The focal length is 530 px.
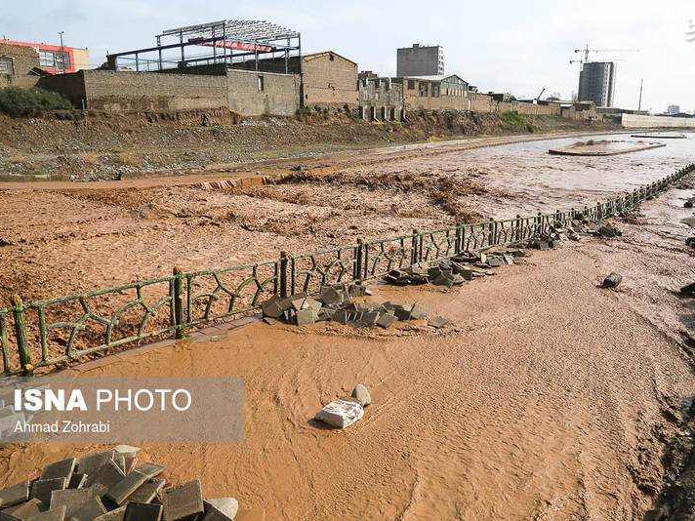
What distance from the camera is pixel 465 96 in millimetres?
74437

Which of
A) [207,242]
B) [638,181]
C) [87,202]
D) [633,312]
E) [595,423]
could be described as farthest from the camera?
[638,181]

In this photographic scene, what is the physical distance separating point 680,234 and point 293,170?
18.8 m

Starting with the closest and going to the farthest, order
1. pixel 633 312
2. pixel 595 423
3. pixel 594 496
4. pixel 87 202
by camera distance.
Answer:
pixel 594 496
pixel 595 423
pixel 633 312
pixel 87 202

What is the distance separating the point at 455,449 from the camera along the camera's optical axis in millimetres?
5354

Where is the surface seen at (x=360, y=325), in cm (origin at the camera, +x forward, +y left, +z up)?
(837, -21, -103)

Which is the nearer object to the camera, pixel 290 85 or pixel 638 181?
pixel 638 181

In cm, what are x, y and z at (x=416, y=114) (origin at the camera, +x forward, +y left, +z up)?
(6379, -834, 1765)

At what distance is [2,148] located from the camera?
27.2 m

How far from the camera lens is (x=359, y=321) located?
8435mm

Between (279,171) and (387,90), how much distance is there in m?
34.2

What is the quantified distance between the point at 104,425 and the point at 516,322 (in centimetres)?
643

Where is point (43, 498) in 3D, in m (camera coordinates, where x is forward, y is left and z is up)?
(4.01, 2.26, -1.77)

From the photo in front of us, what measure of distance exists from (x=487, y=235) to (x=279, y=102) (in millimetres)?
34292

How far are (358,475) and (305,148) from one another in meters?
37.3

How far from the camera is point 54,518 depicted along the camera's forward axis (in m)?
3.76

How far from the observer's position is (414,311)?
28.8 feet

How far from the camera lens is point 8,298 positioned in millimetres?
9404

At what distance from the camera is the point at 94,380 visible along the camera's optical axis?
6400 millimetres

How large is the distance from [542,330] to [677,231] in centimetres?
1383

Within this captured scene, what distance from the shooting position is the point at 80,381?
6.32 meters

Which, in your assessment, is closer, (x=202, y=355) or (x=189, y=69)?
(x=202, y=355)

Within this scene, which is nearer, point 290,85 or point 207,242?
point 207,242
